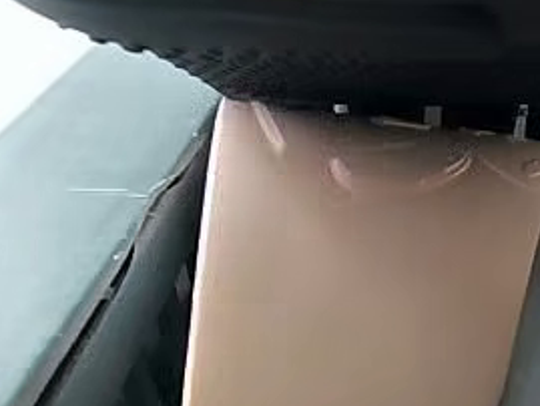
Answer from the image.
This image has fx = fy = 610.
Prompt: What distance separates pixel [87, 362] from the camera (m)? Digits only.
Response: 0.087

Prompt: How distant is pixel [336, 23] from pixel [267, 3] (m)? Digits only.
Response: 0.006

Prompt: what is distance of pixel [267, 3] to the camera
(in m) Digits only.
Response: 0.060

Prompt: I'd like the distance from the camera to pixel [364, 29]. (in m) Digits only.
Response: 0.059

